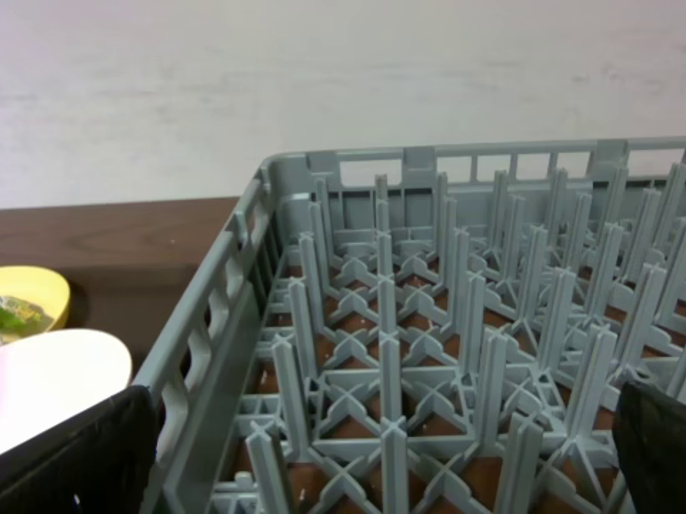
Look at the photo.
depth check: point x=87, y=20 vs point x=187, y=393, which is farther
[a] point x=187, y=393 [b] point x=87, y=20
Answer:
[b]
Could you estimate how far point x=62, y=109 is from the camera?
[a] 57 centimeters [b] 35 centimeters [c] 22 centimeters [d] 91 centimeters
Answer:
[a]
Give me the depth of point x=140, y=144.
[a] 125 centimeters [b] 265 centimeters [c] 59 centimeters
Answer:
[c]
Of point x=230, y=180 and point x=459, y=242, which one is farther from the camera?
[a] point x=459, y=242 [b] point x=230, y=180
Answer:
[b]
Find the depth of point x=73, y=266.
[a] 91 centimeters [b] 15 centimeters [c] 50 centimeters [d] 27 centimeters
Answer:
[c]
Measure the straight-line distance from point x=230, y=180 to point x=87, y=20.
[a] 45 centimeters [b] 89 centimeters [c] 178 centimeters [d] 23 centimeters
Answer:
[d]
